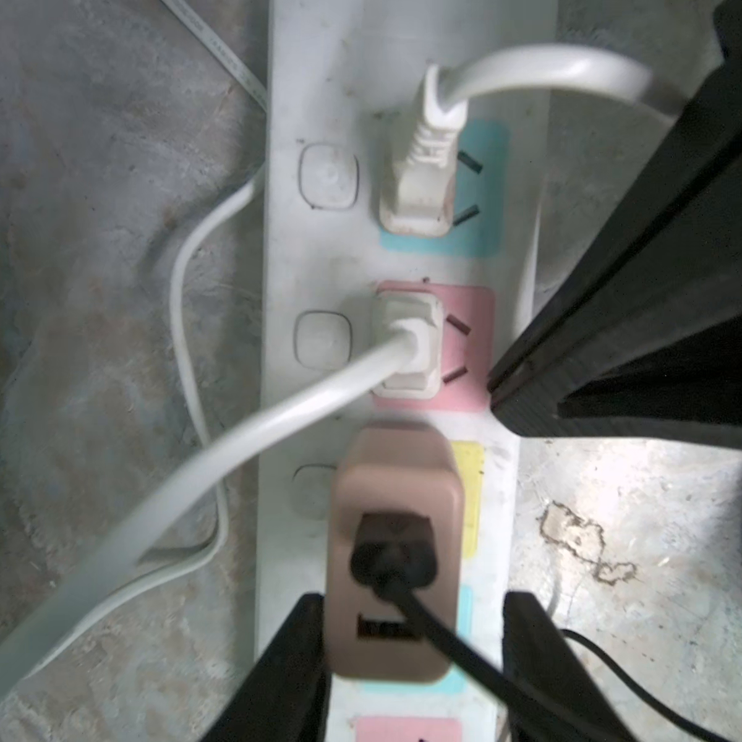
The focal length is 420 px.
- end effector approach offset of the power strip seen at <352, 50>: 7.3 cm
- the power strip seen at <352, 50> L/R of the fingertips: left
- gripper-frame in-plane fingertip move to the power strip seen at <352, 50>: left: 1.7 cm, then up: 11.0 cm
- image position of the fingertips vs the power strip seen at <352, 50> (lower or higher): lower
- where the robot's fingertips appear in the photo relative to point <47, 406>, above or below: below
